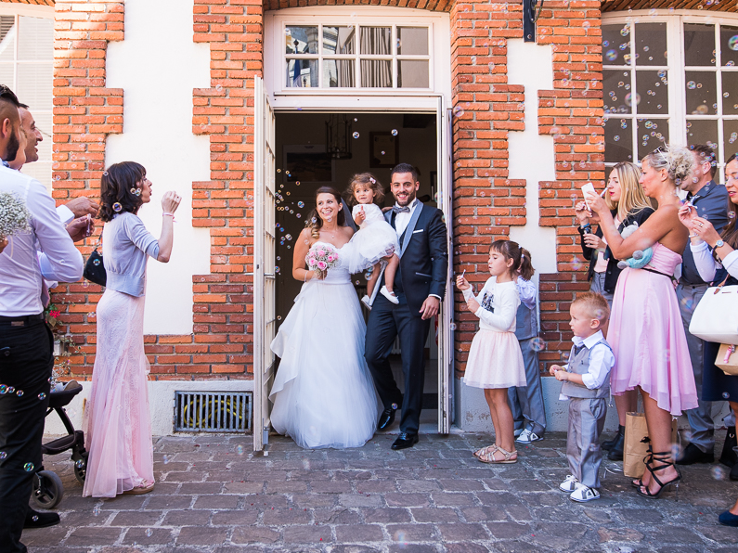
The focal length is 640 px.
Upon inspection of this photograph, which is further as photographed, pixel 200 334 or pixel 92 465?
pixel 200 334

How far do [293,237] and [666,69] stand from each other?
6.31m

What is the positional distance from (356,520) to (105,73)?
4.42m

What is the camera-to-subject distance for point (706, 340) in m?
3.65

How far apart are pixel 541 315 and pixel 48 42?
5.30 metres

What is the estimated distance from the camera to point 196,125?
5.65 metres

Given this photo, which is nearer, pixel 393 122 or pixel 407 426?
pixel 407 426

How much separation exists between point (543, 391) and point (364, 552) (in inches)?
122

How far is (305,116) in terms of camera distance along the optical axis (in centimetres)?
1032

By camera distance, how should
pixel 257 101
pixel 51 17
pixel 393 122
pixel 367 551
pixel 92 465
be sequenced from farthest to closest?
pixel 393 122 > pixel 51 17 > pixel 257 101 > pixel 92 465 > pixel 367 551

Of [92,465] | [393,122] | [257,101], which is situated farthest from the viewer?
[393,122]

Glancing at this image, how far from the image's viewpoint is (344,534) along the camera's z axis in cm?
339

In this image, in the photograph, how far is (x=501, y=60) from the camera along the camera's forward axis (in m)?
5.92

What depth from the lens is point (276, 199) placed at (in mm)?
6111

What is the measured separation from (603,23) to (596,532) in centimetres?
483

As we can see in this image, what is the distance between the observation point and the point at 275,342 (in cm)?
552

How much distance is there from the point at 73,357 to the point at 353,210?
2.83 metres

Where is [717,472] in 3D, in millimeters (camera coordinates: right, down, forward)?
(2455, 1387, 4721)

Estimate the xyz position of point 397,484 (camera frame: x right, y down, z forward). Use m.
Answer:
(0.18, 1.36, 4.24)

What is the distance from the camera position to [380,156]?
10.9 meters

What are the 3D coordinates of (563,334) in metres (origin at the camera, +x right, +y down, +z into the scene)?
(1.75, 0.52, 5.89)

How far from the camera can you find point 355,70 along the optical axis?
19.9ft

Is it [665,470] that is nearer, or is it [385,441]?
[665,470]
